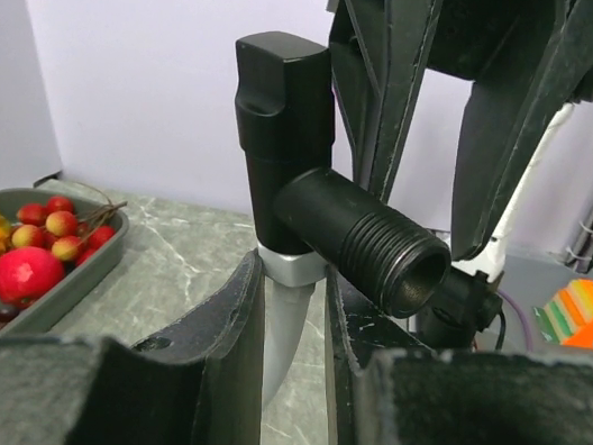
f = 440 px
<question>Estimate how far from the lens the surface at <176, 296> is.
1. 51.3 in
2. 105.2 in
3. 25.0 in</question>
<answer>3. 25.0 in</answer>
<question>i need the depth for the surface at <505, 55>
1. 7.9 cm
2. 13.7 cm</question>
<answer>2. 13.7 cm</answer>
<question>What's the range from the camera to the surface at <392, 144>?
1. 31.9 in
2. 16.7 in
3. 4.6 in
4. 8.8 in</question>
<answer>3. 4.6 in</answer>
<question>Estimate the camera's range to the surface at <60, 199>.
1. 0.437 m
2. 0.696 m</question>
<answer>2. 0.696 m</answer>
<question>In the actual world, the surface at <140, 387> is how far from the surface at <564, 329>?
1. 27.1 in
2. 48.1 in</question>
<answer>1. 27.1 in</answer>
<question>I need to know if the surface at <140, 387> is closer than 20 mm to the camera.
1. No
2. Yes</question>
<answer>1. No</answer>
